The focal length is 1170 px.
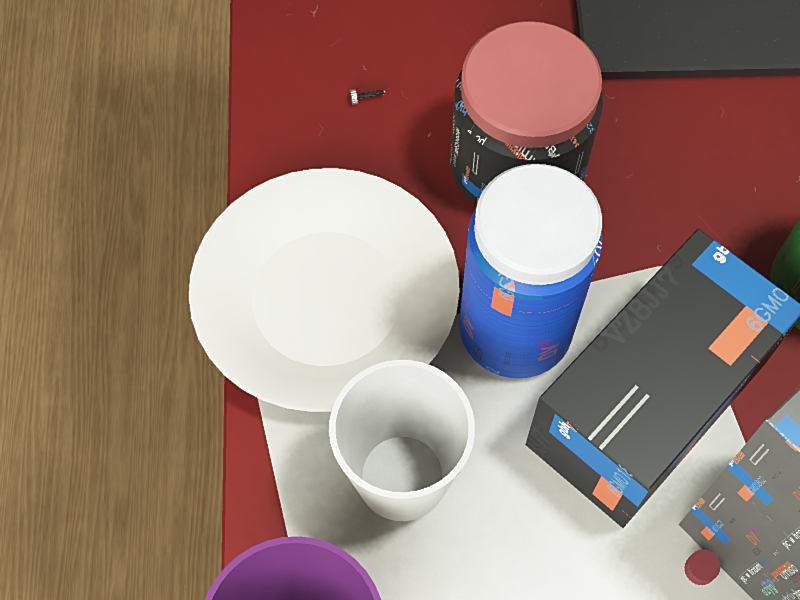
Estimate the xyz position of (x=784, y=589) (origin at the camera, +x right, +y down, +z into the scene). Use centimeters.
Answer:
(19.0, 14.3, 57.8)

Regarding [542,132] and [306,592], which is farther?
[542,132]

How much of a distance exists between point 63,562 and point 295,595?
864mm

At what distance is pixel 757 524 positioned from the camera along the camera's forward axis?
555 millimetres

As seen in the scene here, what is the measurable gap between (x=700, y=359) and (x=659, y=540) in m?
0.11

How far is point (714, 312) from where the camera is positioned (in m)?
0.61

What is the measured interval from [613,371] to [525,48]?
0.19 m

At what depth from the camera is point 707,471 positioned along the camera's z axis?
2.136 ft

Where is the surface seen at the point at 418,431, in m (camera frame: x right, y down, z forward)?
(0.010, 0.072, 0.646)

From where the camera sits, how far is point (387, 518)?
0.64 metres

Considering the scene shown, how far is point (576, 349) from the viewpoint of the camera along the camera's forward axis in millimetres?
683

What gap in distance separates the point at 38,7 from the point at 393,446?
1.30 metres

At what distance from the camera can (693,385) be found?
1.935ft

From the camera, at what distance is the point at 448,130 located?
0.75 metres

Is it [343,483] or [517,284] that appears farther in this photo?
[343,483]

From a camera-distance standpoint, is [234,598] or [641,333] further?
[641,333]

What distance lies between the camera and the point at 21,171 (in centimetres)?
160.2
